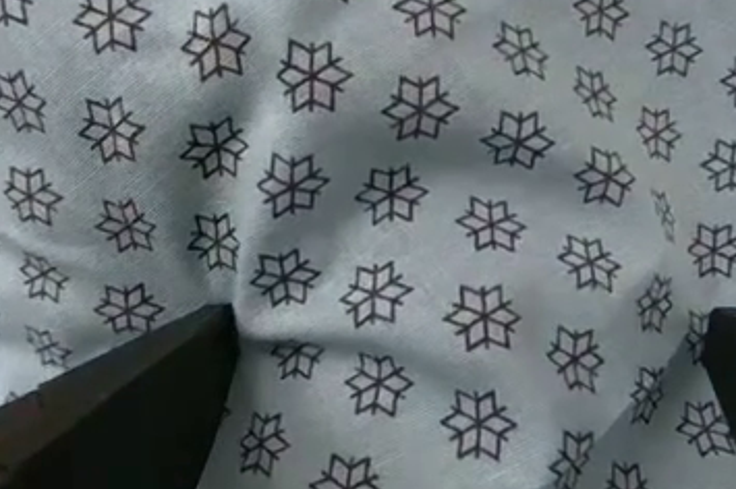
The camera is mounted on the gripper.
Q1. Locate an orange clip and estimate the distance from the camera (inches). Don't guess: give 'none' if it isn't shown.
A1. none

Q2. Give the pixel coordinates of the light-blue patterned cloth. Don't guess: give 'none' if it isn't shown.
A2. 407,191

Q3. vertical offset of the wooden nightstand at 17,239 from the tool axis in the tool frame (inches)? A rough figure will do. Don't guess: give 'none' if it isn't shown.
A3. none

